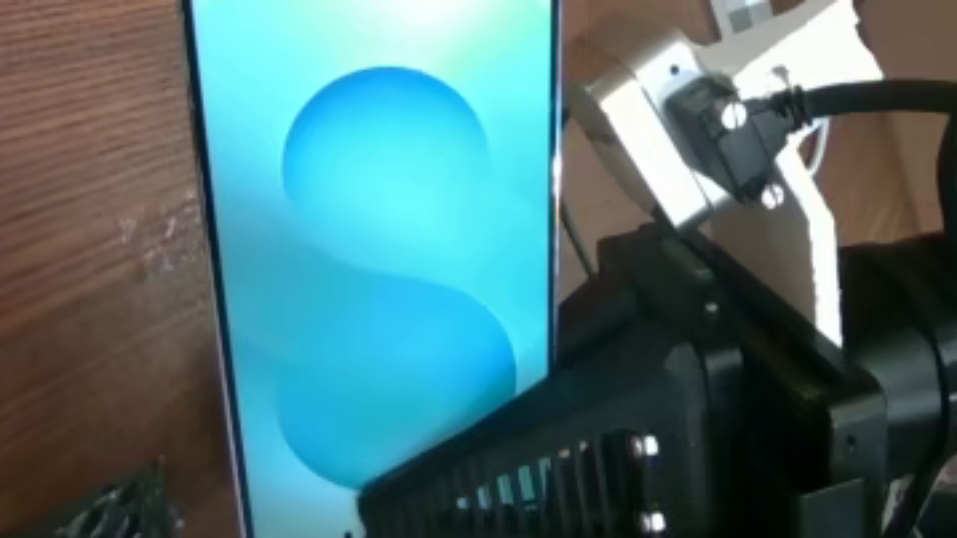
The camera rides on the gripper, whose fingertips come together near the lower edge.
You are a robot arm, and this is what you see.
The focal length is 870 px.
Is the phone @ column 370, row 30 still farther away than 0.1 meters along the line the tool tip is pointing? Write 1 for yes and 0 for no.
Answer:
0
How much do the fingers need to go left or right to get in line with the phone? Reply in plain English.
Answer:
Best guess: 0.038 meters left.
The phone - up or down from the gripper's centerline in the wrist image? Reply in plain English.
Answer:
Go up to aim at the phone.
